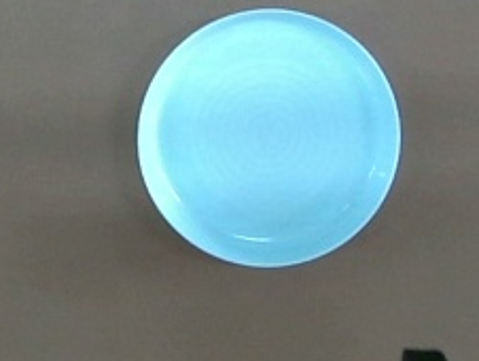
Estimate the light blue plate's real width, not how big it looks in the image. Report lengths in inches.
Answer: 7.3
